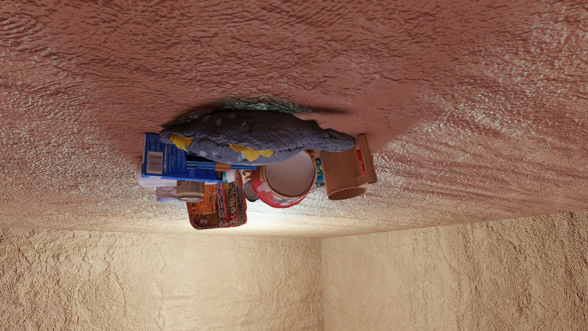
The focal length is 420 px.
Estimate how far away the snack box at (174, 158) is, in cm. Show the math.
Opposite edges: (141, 167), (224, 173)
Actual size parallel to the image plane ~ 16.5 cm
Size in pixels = sqrt((224 - 141)**2 + (173 - 167)**2) = 83 px
Distance from the camera = focal length * actual size / size in pixels = 420 * 16.5 / 83 = 83.5 cm
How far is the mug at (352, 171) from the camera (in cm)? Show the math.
Opposite edges: (364, 134), (328, 198)
Actual size parallel to the image plane ~ 15.3 cm
Size in pixels = sqrt((364 - 328)**2 + (198 - 134)**2) = 73 px
Distance from the camera = focal length * actual size / size in pixels = 420 * 15.3 / 73 = 88.0 cm
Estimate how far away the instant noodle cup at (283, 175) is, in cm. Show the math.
Opposite edges: (253, 189), (316, 167)
Actual size parallel to the image plane ~ 13.7 cm
Size in pixels = sqrt((316 - 253)**2 + (189 - 167)**2) = 67 px
Distance from the camera = focal length * actual size / size in pixels = 420 * 13.7 / 67 = 85.9 cm
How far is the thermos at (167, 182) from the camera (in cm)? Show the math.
Opposite edges: (136, 169), (235, 179)
Actual size parallel to the image plane ~ 23.4 cm
Size in pixels = sqrt((235 - 136)**2 + (179 - 169)**2) = 100 px
Distance from the camera = focal length * actual size / size in pixels = 420 * 23.4 / 100 = 98.3 cm
